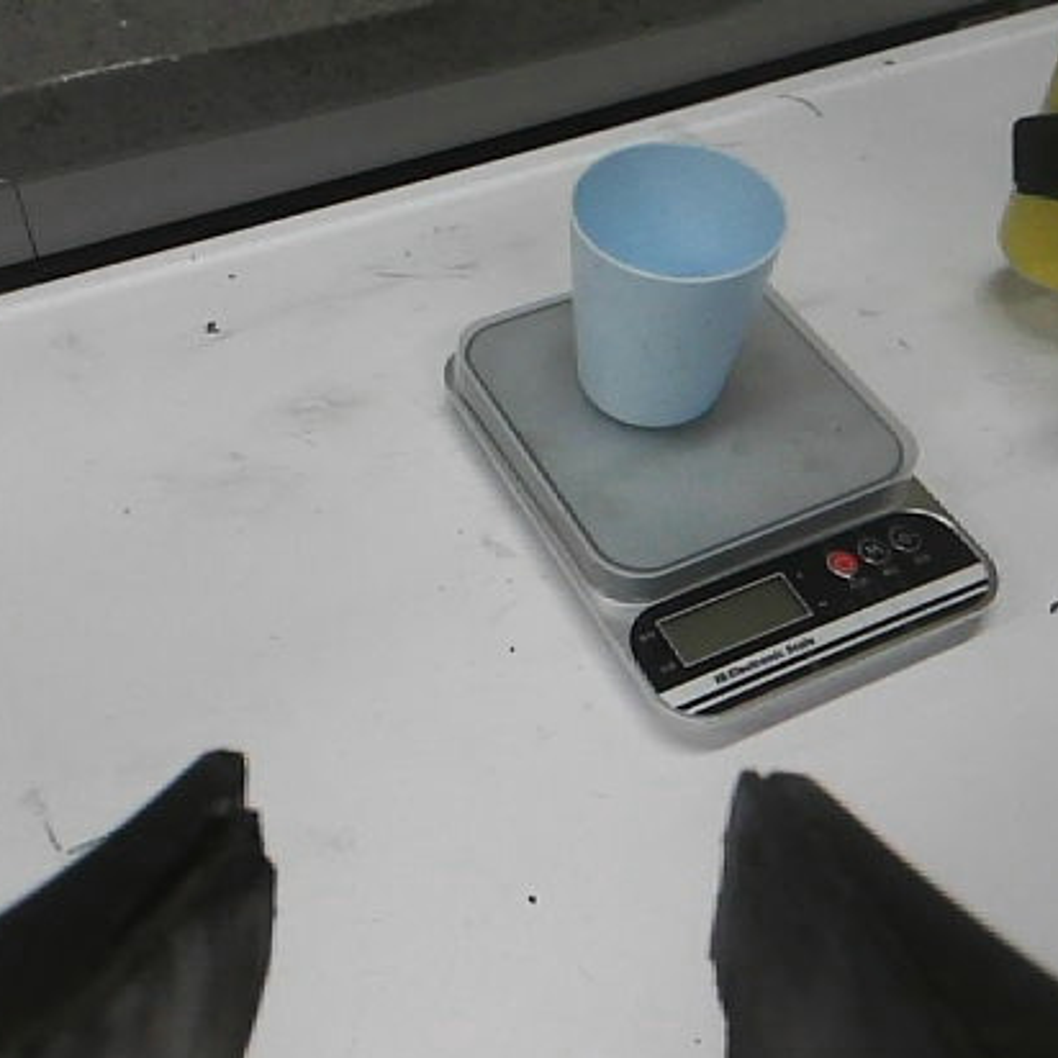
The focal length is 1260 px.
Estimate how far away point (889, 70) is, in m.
0.724
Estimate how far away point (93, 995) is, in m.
0.078
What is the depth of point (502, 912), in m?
0.399
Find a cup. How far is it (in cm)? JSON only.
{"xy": [679, 224], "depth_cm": 47.3}
